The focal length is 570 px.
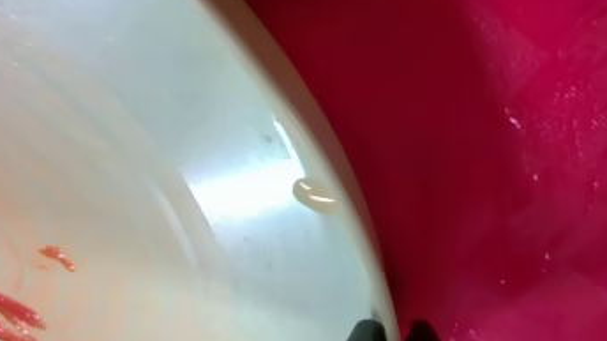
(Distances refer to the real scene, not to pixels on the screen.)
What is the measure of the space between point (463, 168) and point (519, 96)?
0.047 ft

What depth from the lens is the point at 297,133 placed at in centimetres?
8.1

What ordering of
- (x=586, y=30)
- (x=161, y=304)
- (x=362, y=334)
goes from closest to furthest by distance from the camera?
(x=586, y=30) → (x=362, y=334) → (x=161, y=304)

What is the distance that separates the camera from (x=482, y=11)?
6.8 centimetres

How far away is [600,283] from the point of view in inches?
3.39

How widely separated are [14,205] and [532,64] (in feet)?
0.290

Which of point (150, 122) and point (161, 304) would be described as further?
point (161, 304)

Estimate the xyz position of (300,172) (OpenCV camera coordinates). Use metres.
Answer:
(0.000, 0.000, 0.085)

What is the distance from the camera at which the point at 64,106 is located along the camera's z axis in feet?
0.296

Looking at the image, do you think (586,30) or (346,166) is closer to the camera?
(586,30)

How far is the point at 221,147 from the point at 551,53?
4.8 cm

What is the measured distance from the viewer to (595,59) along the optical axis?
0.067 metres

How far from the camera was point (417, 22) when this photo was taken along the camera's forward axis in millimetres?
71

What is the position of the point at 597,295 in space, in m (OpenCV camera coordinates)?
(0.048, 0.021, 0.088)

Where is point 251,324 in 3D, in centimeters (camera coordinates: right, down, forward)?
(-0.9, 2.7, 10.6)

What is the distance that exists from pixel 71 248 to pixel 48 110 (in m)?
0.029

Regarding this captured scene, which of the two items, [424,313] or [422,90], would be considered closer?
[422,90]

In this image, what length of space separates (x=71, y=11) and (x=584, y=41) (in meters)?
0.067

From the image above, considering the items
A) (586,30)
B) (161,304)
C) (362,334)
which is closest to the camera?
(586,30)

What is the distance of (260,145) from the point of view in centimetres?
8.4

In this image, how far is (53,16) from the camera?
0.082 meters

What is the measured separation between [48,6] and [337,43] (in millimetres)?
39

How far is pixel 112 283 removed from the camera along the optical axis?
0.365 feet
